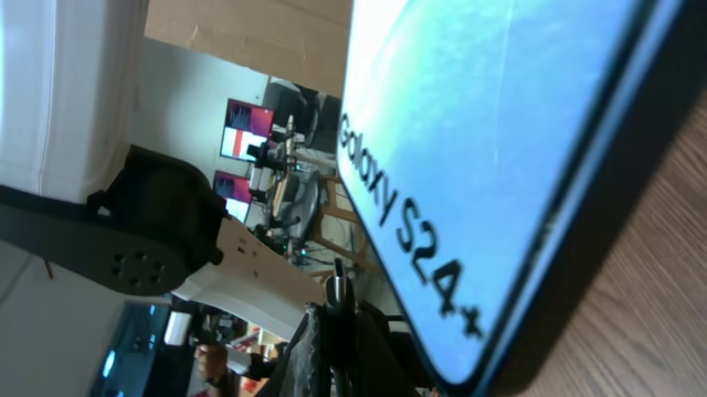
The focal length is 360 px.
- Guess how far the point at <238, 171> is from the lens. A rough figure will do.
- I'd say 109 inches.
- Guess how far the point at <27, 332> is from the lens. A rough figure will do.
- I'd say 109 inches.
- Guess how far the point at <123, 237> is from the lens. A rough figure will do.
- I'd say 9 inches.
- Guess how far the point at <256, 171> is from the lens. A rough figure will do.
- I'd say 95 inches.
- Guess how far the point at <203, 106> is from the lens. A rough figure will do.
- I'd say 131 inches.
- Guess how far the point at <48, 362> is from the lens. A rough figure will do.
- I'd say 109 inches.
